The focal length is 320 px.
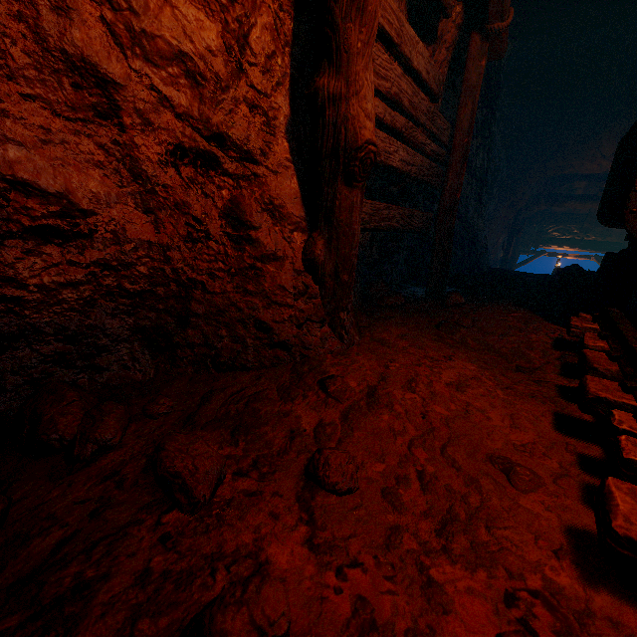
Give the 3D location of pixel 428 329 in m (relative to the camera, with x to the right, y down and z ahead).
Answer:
(0.93, 0.10, 2.70)

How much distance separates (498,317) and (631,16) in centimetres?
646

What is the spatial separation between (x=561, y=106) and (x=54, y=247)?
10.3 metres

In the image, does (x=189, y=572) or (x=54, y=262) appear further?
(x=54, y=262)

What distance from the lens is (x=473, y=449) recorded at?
127 cm

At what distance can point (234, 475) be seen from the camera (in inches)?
44.1

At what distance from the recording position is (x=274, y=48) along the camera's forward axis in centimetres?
163

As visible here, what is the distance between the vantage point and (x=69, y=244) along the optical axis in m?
1.39

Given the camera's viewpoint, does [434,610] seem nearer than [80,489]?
Yes

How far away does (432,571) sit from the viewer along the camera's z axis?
2.52 ft

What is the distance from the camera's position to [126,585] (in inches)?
27.9

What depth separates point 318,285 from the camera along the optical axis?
1.94m

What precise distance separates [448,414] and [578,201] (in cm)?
1186

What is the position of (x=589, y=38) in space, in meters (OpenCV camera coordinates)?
(5.31, -5.48, 6.23)

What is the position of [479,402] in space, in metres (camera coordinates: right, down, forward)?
(0.82, 0.43, 1.62)

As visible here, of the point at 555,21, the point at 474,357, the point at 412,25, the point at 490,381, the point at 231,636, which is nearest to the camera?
the point at 231,636

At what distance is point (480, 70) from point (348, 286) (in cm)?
332

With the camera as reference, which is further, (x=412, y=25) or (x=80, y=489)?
(x=412, y=25)

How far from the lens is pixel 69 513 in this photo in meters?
0.92

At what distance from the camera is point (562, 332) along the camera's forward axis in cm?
266

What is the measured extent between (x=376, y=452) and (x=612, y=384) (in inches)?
42.7

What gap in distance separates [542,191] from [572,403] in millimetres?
11593

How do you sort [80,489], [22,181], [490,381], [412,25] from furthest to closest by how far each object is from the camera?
[412,25] → [490,381] → [22,181] → [80,489]
